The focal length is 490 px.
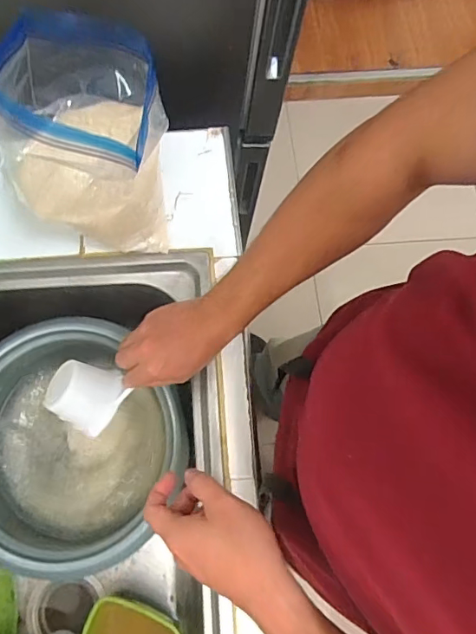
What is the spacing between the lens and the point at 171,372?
0.497 metres

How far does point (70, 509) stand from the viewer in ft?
2.128

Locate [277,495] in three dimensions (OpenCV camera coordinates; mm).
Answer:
(35, 170, 477)

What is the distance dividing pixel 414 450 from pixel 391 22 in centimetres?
196.8

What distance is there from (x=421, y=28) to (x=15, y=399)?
1.946m

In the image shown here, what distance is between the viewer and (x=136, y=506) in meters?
0.651

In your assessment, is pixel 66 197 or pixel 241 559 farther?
pixel 66 197

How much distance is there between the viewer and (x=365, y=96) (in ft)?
5.757

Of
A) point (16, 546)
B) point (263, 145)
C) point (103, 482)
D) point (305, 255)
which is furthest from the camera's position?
point (263, 145)

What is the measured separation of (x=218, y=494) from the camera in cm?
40.8

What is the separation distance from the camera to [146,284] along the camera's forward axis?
0.612 metres

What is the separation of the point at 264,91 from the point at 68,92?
0.368 meters

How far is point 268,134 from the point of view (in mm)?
848

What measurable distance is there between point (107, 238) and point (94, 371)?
15.8 centimetres

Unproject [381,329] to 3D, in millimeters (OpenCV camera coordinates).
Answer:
(95, 8, 339)

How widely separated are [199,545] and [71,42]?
475mm

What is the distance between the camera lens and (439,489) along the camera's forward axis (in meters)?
0.235

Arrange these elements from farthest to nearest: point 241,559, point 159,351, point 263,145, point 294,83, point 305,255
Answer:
point 294,83 > point 263,145 > point 159,351 > point 305,255 > point 241,559

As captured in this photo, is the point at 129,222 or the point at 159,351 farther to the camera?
the point at 129,222

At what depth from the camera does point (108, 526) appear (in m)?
0.637

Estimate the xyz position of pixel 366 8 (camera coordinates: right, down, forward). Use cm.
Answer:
(45.5, -110.8, 175.8)

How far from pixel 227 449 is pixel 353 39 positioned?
5.741 feet

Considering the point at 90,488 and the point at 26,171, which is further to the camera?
the point at 90,488
